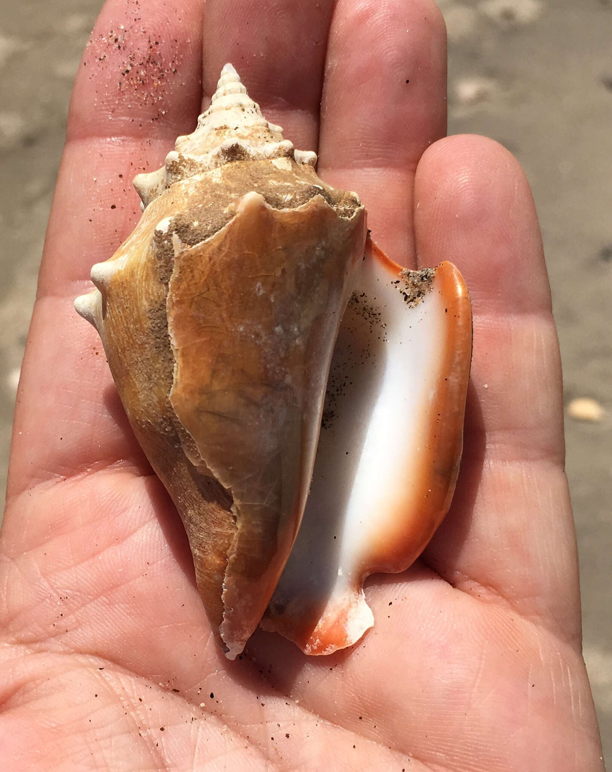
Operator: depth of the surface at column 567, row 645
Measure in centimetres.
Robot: Roughly 14.2 centimetres
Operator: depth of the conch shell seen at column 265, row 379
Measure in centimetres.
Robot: Roughly 12.9 centimetres
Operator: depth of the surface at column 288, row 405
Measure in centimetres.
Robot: Roughly 13.1 centimetres
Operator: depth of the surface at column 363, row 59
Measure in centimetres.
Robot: Roughly 16.1 centimetres
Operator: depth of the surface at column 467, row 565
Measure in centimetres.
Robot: Roughly 14.7 centimetres
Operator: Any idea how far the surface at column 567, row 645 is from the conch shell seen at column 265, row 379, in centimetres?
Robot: Roughly 5.6 centimetres
